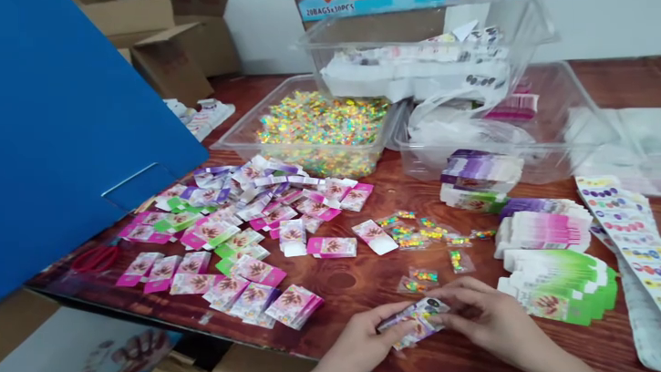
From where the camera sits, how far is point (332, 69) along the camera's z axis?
2.120ft

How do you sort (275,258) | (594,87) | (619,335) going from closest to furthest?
(619,335)
(275,258)
(594,87)

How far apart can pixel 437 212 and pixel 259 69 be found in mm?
1281

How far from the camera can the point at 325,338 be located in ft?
1.172

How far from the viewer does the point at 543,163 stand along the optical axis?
0.526m

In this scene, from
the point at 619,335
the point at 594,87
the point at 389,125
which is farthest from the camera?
the point at 594,87

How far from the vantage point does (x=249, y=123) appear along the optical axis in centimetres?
70.8

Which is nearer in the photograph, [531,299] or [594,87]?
[531,299]

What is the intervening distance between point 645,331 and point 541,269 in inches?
5.52

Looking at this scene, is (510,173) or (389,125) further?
(389,125)

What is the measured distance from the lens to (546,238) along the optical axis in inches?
14.53

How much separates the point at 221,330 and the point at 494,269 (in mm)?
425

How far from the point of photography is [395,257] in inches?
17.45

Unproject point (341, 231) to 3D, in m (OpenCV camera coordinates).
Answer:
(0.023, 0.112, 0.515)

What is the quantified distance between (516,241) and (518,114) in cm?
43.6

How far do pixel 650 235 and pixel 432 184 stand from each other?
1.114 feet

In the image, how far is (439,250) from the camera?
1.422ft

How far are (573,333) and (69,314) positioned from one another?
0.800 meters

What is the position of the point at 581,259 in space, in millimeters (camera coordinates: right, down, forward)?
(333, 128, 342)

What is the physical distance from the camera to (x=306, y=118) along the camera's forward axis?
71.4 centimetres

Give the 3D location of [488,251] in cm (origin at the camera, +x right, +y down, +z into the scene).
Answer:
(24.9, 13.6, 41.9)

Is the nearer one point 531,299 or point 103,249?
point 531,299

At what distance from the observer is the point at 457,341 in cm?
31.6
